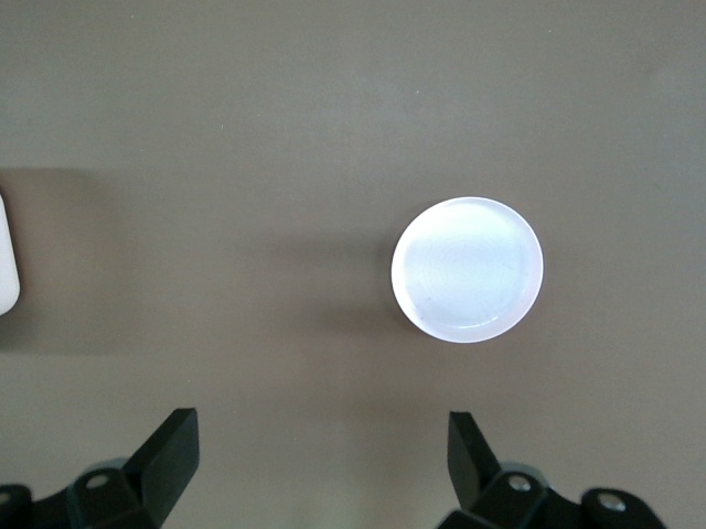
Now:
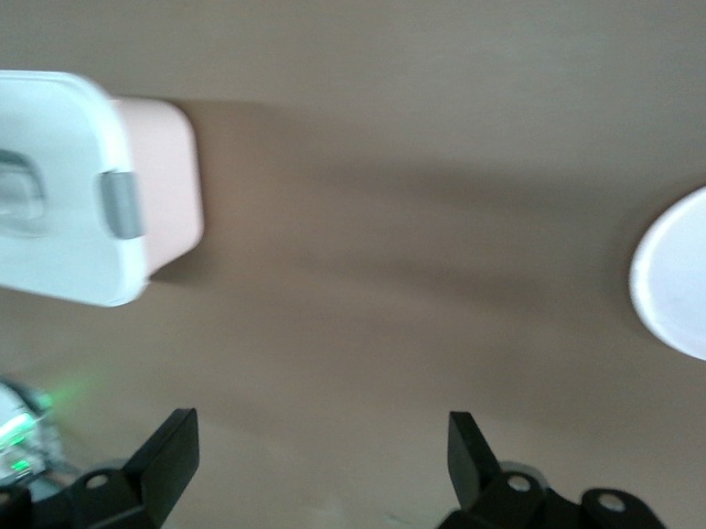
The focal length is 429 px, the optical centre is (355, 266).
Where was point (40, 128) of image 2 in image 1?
out of view
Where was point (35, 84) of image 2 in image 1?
out of view
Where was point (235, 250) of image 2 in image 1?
[58, 308]
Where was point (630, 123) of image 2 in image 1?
[368, 170]
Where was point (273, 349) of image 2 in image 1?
[107, 402]
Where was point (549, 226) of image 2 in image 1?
[328, 253]
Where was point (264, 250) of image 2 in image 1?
[88, 304]
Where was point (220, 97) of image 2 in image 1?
[29, 166]
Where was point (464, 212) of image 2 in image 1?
[261, 249]
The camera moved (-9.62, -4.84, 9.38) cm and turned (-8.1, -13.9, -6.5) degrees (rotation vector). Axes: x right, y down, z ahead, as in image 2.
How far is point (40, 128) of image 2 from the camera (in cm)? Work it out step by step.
Same point in image 1: out of view, so can't triangulate
Estimated depth: about 40.3 cm
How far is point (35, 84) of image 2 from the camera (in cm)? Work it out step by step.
Same point in image 1: out of view, so can't triangulate
Estimated depth: about 38.8 cm
